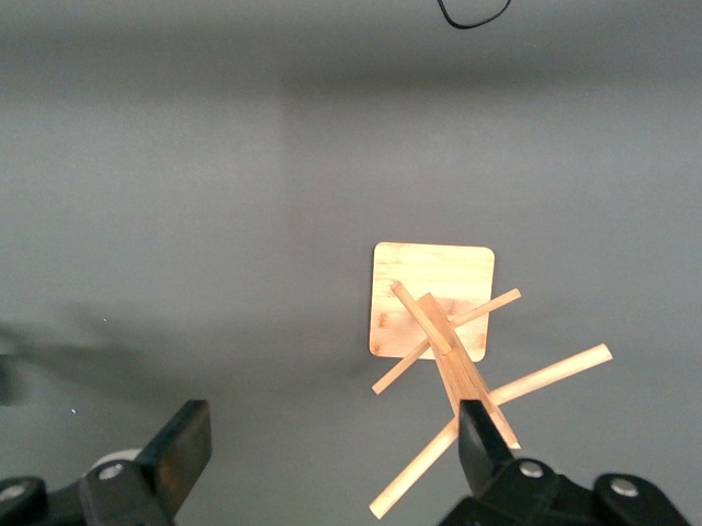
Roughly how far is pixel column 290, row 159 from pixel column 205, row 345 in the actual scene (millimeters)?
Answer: The distance is about 295 millimeters.
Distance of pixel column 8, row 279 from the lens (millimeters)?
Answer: The depth is 617 millimeters.
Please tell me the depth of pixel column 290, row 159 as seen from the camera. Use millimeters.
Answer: It's roughly 579 millimeters from the lens.
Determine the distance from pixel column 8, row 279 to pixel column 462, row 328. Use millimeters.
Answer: The distance is about 665 millimeters.
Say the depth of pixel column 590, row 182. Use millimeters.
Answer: Roughly 568 millimeters from the viewpoint.
